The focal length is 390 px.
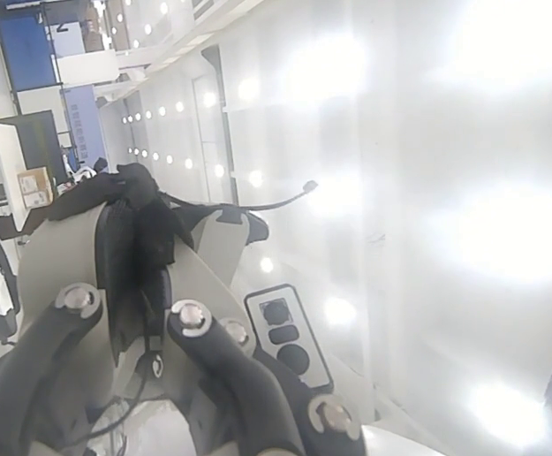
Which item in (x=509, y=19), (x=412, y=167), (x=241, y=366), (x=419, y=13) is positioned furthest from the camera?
(x=412, y=167)

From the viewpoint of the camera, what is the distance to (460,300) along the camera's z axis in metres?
4.55

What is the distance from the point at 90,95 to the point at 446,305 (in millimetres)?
5379

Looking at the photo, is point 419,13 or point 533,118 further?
point 419,13

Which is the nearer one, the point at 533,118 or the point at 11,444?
the point at 11,444

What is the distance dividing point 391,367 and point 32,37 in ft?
21.81

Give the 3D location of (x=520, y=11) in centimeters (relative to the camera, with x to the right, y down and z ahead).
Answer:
(170.2, -163.3, 367.3)

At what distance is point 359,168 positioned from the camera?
5051mm

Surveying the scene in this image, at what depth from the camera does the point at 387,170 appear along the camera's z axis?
481.0 cm

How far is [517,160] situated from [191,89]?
4.69m

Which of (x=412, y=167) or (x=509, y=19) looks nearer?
(x=509, y=19)

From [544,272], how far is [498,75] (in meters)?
1.61

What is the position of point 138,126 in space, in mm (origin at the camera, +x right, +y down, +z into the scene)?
(-2341, -1753, 6353)

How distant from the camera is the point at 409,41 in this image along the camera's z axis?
169.56 inches

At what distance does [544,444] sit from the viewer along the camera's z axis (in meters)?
0.54

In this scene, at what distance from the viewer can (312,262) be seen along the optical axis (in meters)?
5.83

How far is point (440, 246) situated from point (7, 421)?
15.580 ft

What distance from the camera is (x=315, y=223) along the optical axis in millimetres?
5681

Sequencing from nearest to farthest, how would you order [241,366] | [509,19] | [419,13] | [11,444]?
[11,444] < [241,366] < [509,19] < [419,13]

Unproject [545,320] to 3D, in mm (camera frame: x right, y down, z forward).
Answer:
(1999, 727, 4074)

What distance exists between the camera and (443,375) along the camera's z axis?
481.5 centimetres

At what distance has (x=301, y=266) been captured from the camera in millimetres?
5996

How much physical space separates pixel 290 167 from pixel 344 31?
176.8cm
